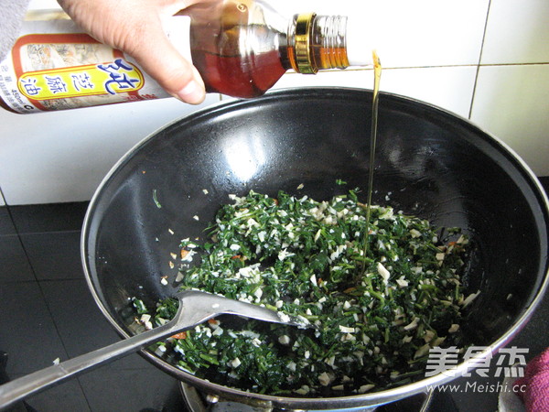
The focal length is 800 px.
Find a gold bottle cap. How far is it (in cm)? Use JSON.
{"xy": [305, 44], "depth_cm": 44.4}
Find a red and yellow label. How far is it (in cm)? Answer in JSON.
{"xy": [81, 81], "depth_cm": 45.3}
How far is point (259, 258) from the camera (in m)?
0.59
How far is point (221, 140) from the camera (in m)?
0.59
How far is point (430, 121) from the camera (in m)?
0.57
